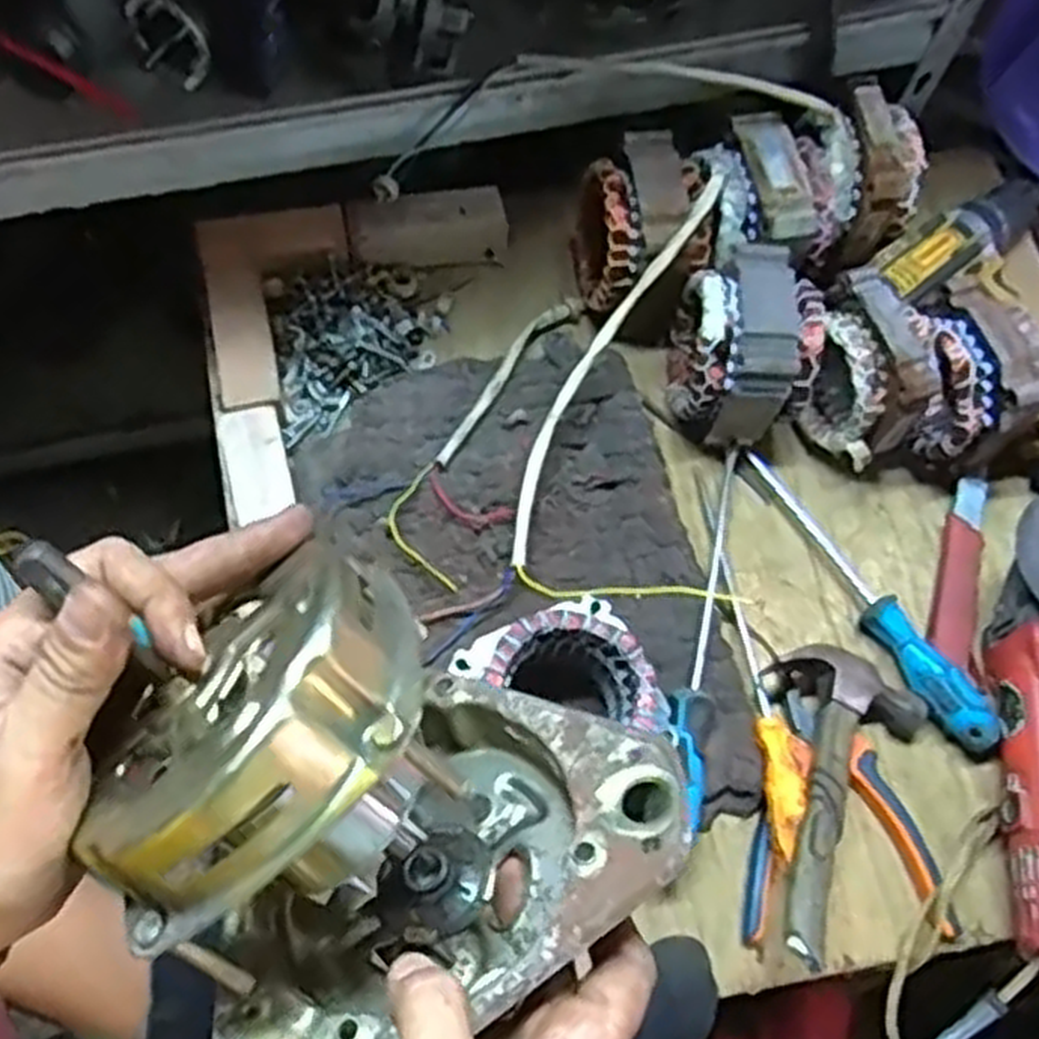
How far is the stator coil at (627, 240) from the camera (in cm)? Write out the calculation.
Edges: (658, 130), (627, 342)
Real span across the view ≈ 15.5 cm
Span in the image = √((658 − 627)² + (342 − 130)²) = 214 px
Focal length ≈ 1010 px
Depth = focal length × real span / span in the image = 1010 × 15.5 / 214 = 73.2 cm
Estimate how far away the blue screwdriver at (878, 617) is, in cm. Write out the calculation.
Edges: (744, 457), (1005, 733)
Real span across the view ≈ 25.6 cm
Span in the image = √((1005 − 744)² + (733 − 457)²) = 380 px
Depth = focal length × real span / span in the image = 1010 × 25.6 / 380 = 68.0 cm
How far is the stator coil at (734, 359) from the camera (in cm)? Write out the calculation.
Edges: (745, 244), (745, 447)
Real span across the view ≈ 14.1 cm
Span in the image = 447 − 244 = 203 px
Depth = focal length × real span / span in the image = 1010 × 14.1 / 203 = 70.2 cm
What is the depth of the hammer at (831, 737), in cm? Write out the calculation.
Edges: (798, 650), (823, 964)
Real span across the view ≈ 18.8 cm
Span in the image = √((823 − 798)² + (964 − 650)²) = 315 px
Depth = focal length × real span / span in the image = 1010 × 18.8 / 315 = 60.3 cm
